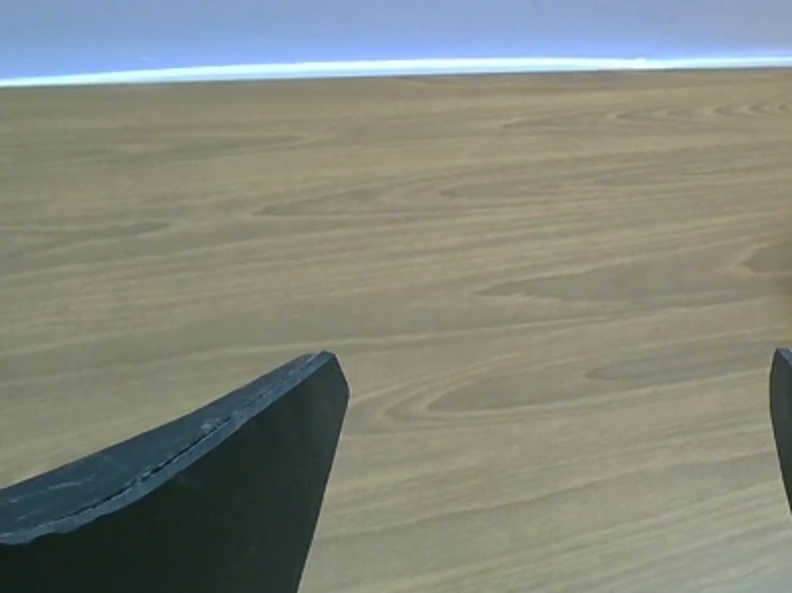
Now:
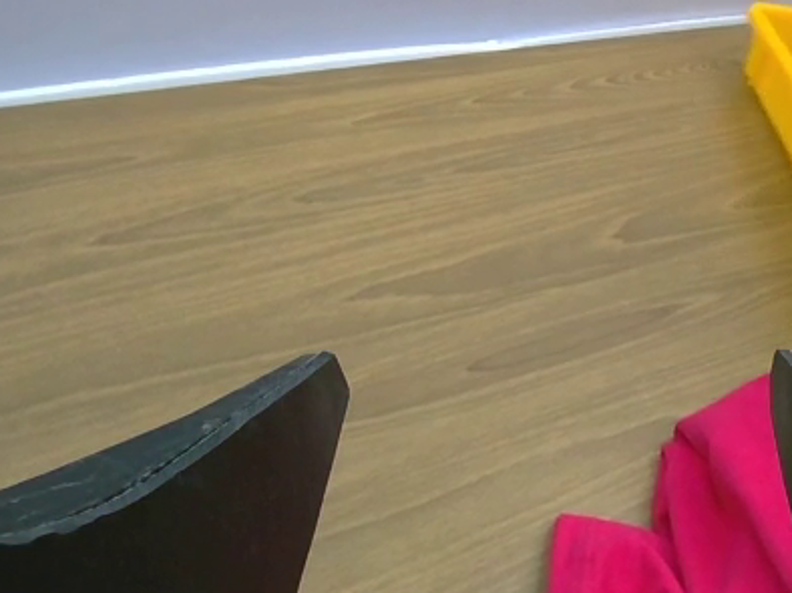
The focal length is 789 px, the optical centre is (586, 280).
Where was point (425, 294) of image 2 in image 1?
[553, 297]
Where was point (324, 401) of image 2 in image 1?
on the gripper
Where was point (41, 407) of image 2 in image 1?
[199, 356]
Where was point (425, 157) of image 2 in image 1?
[566, 166]
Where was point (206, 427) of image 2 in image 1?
on the gripper
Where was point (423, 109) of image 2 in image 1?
[568, 119]
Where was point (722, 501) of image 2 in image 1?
out of view
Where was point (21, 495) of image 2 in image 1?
on the gripper
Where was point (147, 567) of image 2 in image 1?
on the gripper
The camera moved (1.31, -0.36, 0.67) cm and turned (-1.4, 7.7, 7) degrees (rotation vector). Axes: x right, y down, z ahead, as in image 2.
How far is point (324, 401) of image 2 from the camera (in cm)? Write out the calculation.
In image 1: it moves with the camera, so can't triangulate
Estimated depth ≈ 13.9 cm
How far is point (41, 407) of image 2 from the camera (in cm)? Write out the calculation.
In image 1: (199, 356)
Lens distortion: too large to triangulate
Estimated depth ≈ 39.4 cm
